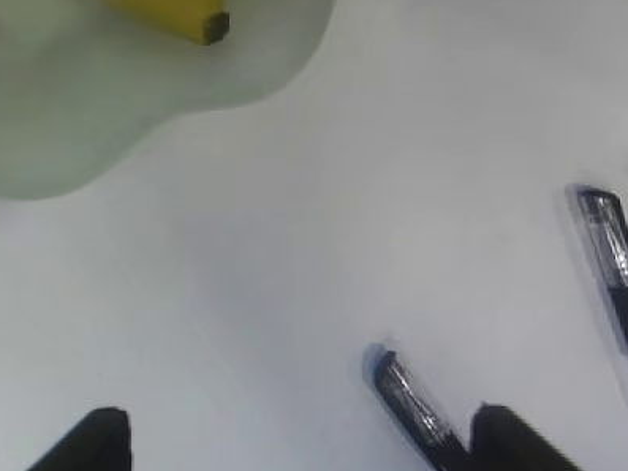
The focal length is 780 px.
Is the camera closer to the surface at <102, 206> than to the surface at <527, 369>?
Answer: Yes.
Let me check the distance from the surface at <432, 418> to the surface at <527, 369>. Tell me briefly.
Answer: Around 42 mm.
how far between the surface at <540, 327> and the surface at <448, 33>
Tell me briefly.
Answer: I'd say 112 mm.
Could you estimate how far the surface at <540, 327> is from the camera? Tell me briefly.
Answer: Estimated at 291 mm.
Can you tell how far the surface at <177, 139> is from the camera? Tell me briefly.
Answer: I'd say 254 mm.
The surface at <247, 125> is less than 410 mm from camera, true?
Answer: Yes.
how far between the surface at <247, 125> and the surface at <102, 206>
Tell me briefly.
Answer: Somewhere around 54 mm.
